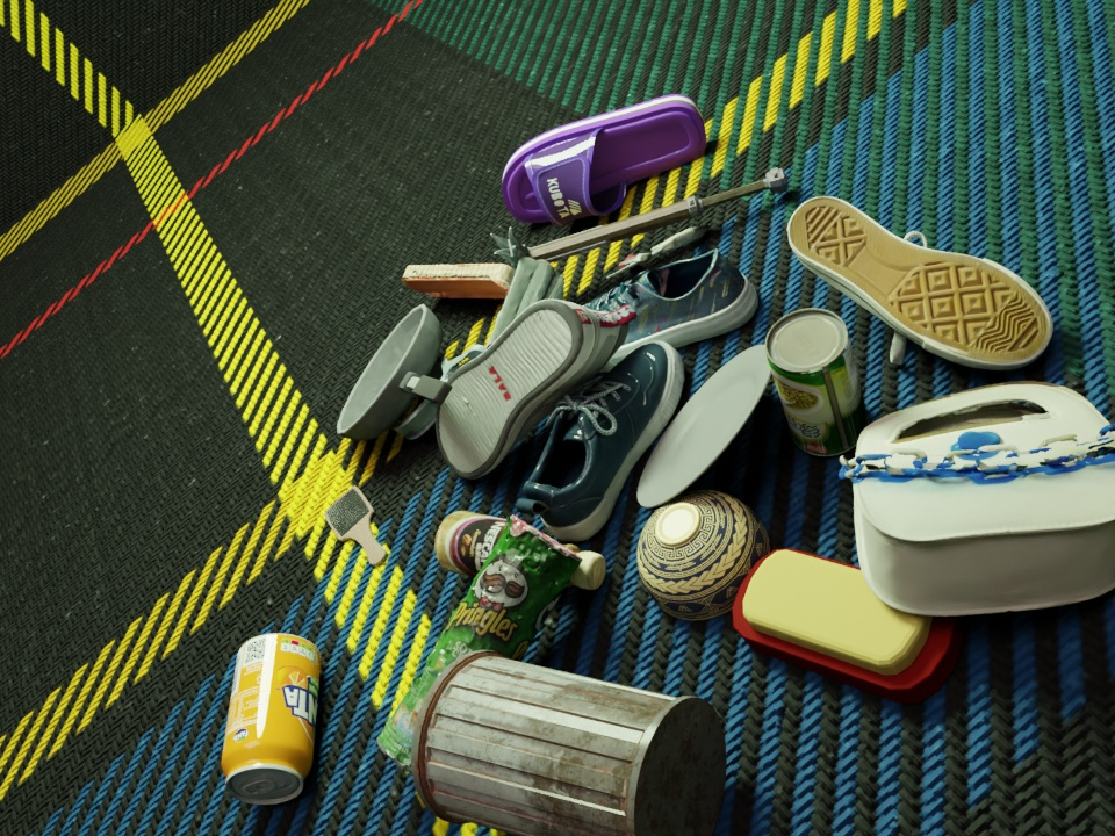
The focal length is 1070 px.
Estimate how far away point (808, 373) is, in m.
0.84
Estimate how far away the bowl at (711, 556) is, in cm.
88.3
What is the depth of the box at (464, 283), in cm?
129.9
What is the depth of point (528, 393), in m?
1.03
